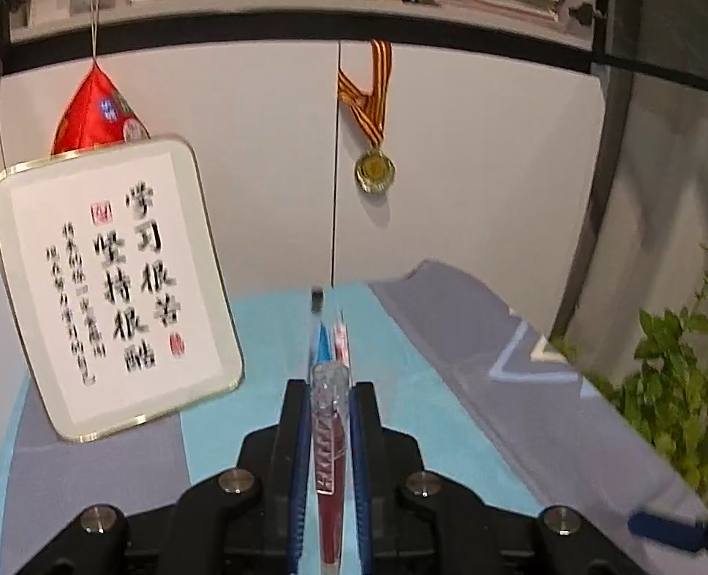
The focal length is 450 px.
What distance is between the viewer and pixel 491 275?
86.0 cm

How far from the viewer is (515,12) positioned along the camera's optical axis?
28.22 inches

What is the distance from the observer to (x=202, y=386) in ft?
1.275

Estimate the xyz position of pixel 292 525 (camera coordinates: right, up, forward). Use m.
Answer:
(-0.011, -0.043, 0.072)

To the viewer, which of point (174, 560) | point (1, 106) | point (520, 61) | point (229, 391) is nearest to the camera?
point (174, 560)

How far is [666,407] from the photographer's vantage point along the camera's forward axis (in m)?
0.544

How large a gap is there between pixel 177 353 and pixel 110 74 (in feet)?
1.346

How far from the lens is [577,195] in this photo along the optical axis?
82.6 cm

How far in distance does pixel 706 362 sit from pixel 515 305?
0.435m

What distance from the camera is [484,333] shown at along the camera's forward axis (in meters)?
0.509

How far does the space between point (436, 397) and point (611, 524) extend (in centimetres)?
20.8

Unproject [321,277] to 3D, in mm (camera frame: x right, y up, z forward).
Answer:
(-55, 17, 760)

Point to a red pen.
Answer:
[328,485]

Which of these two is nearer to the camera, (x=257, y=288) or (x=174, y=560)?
(x=174, y=560)

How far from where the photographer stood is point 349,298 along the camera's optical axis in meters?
0.565

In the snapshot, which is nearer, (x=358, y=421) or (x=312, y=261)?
(x=358, y=421)

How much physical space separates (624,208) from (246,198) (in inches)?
30.43

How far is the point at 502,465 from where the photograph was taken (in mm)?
347
